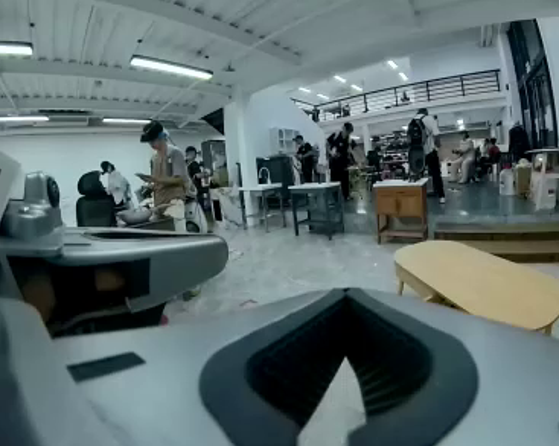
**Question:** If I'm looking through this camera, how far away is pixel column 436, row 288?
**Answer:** Around 0.88 m.

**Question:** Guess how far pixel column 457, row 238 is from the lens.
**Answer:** Depth: 2.07 m.

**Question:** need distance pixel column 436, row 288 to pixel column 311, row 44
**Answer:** Close to 3.46 m.

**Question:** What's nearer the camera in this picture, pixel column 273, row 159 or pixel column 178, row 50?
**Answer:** Pixel column 178, row 50 is the nearer one.

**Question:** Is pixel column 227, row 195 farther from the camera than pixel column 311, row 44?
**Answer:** yes

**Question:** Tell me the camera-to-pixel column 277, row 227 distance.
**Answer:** About 4.28 m.

